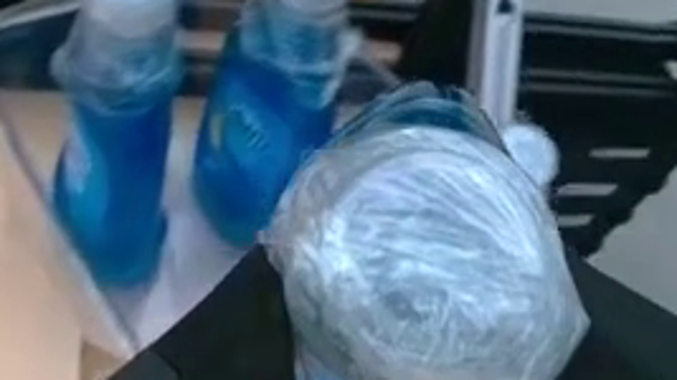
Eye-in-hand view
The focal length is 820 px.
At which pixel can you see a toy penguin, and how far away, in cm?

Can't see any toy penguin

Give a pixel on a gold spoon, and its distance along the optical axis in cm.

Gold spoon not visible

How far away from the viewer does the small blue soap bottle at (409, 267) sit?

7.9 centimetres

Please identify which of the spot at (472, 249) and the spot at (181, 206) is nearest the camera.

The spot at (472, 249)

